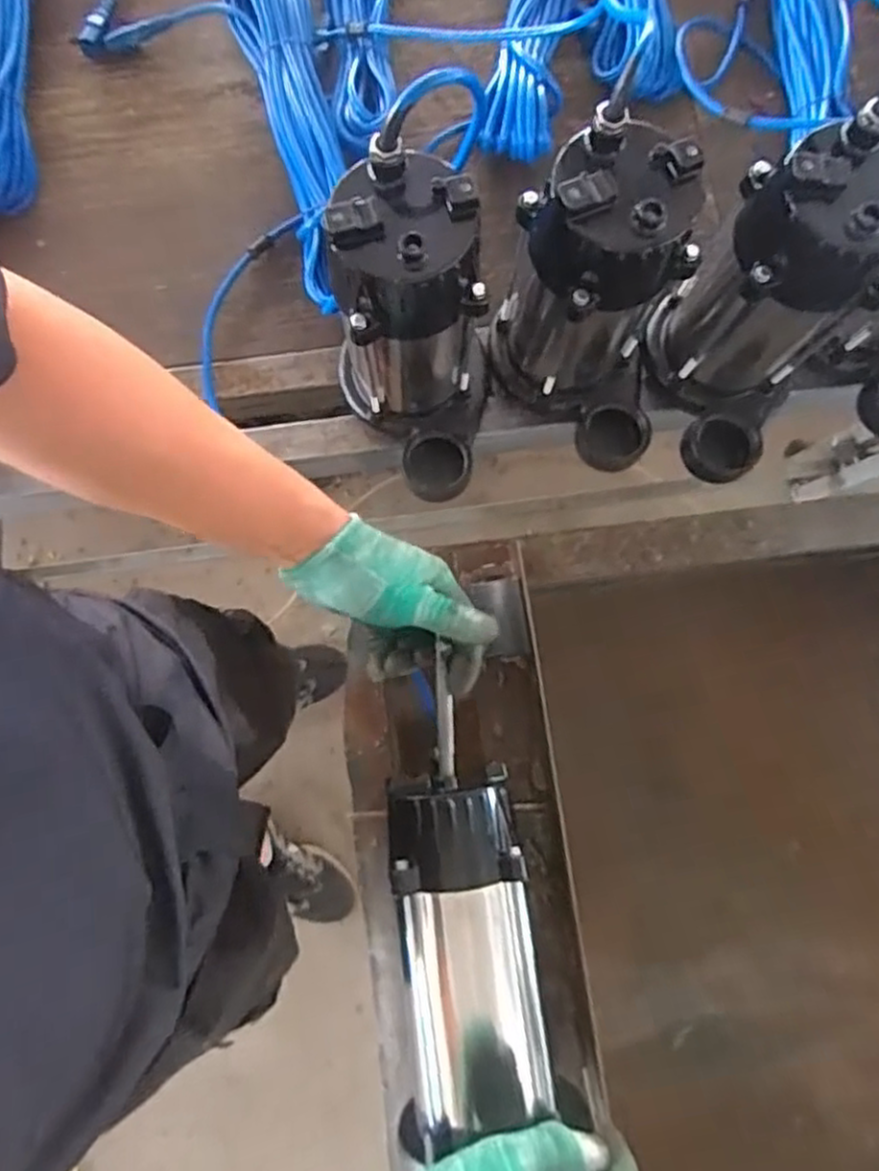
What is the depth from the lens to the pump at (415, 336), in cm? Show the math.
Edge pixels: (392, 127), (420, 497)
Real size parallel to the image plane ≈ 26.1 cm
Size in pixels = sqrt((420 - 392)^2 + (497 - 127)^2) = 371 px
Focal length ≈ 720 px
Distance from the camera = focal length * real size / size in pixels = 720 * 26.1 / 371 = 50.7 cm
